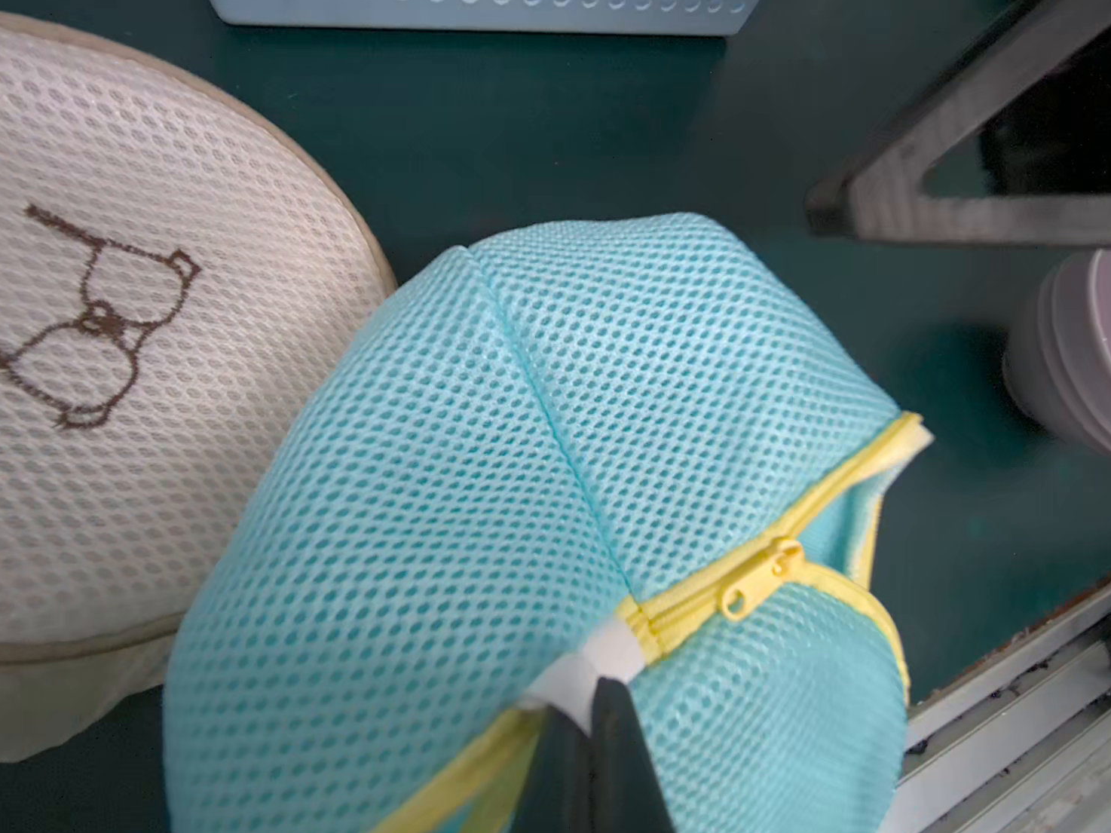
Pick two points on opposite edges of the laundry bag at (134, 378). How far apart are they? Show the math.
True span ≈ 18.0 cm
Opposite edges: (134, 52), (134, 690)
Apparent span = 690 - 52 = 638 px
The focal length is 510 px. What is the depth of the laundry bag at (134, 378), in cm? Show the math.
Distance from the camera = focal length · true span / apparent span = 510 · 18.0 / 638 = 14.4 cm
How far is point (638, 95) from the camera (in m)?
0.273
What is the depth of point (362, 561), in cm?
10.0
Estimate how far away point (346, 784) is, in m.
0.089
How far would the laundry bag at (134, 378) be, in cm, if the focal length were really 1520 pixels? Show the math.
Distance from the camera = focal length · true span / apparent span = 1520 · 18.0 / 638 = 42.9 cm
